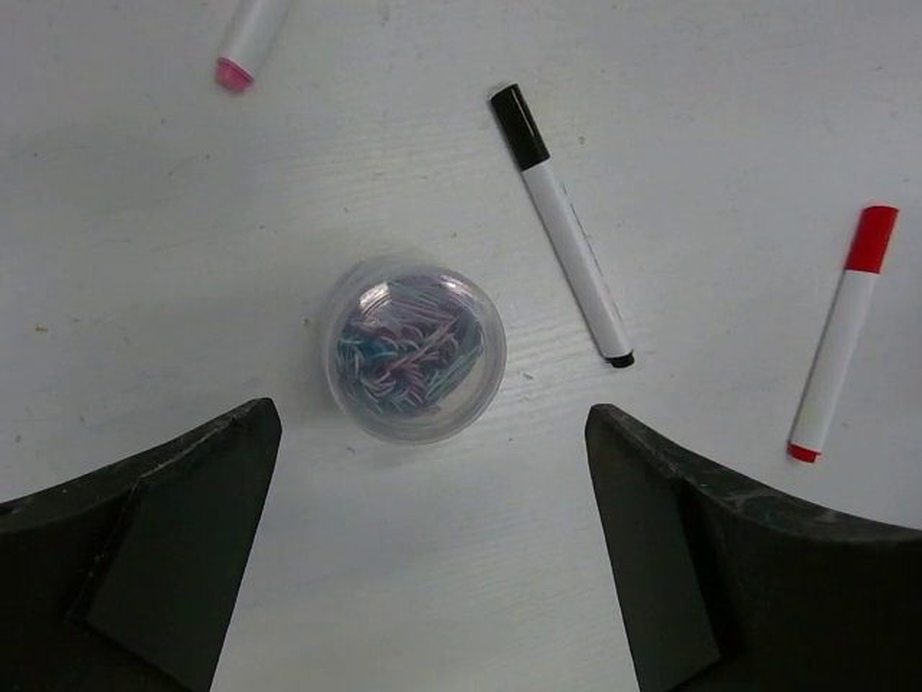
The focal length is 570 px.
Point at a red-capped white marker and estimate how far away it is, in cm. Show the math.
Location: (879, 219)
Edges: (800, 460), (883, 207)
Size in the image = sqrt((883 - 800)^2 + (460 - 207)^2) = 266 px
Physical size ≈ 12.3 cm
Depth = focal length * physical size / size in the image = 570 * 12.3 / 266 = 26.4 cm
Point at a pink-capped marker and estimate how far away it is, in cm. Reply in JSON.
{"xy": [235, 75], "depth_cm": 19.7}
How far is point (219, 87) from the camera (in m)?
0.20
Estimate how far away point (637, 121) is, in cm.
23.3
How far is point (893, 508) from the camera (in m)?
0.30
